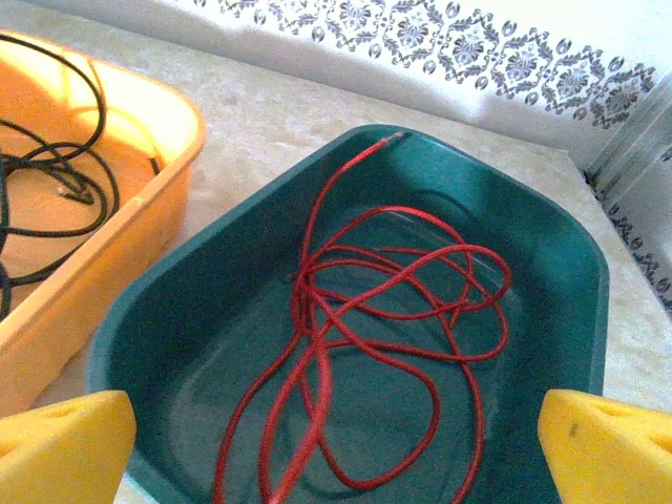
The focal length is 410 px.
### How far into the scene is the surface at (36, 264), counting from the camera?
It's roughly 206 millimetres from the lens.

### In this photo, does the orange tray at (159, 210) lie less than 100 millimetres from the point the shot was taken from? (yes/no)
No

### From the camera, how far is the surface at (407, 166)?
That's 276 millimetres.

### Please report the distance between the lens and the teal tray at (572, 273).
The depth is 235 millimetres.

### What depth would a depth sensor at the camera report for the surface at (408, 216)?
Around 295 millimetres.

### camera to the surface at (612, 96) distance pls
Looks like 438 millimetres.

### Please report the distance between the lens and the surface at (250, 77).
I'd say 400 millimetres.

### What is the true 3D distance from the teal tray at (572, 273) to the orange tray at (159, 210)?
Around 225 millimetres, point to point.

